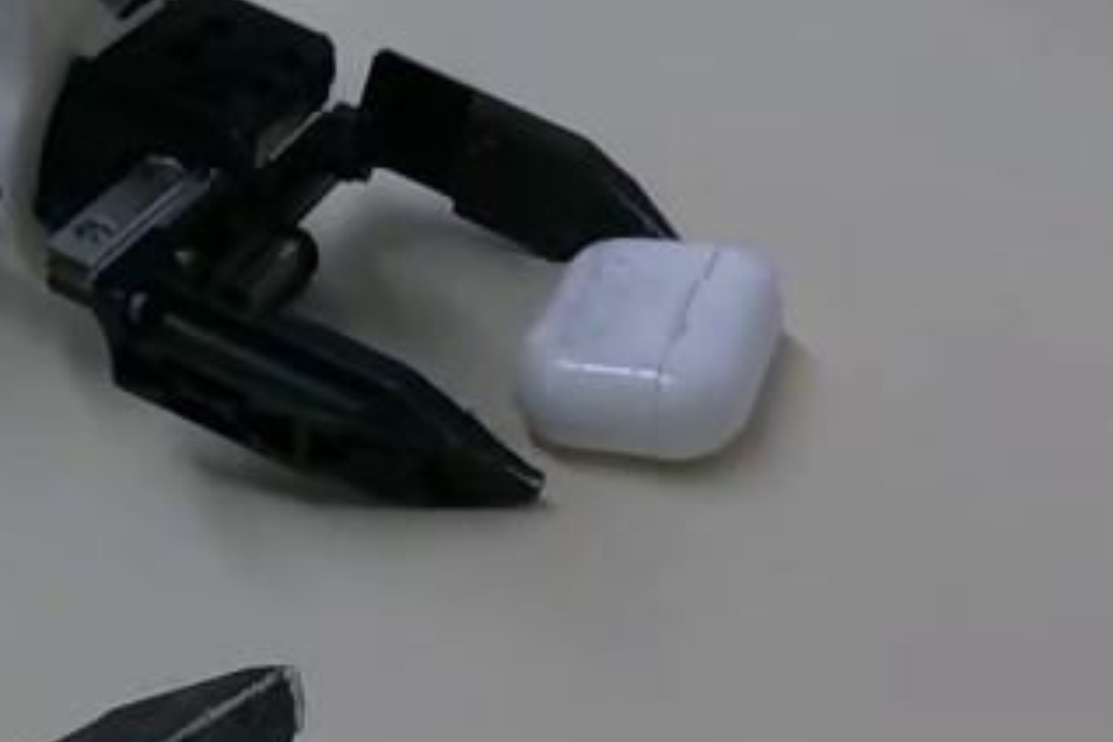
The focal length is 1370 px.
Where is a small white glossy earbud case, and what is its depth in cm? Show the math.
Position in the image: (652, 341)
Edges: (530, 333), (766, 360)
Size in the image = sqrt((766 - 530)^2 + (360 - 333)^2) = 238 px
True size: about 4.5 cm
Distance from the camera = focal length * true size / size in the image = 1370 * 4.5 / 238 = 25.9 cm
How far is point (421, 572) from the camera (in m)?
0.238
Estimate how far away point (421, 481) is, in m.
0.250
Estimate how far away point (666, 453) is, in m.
0.253
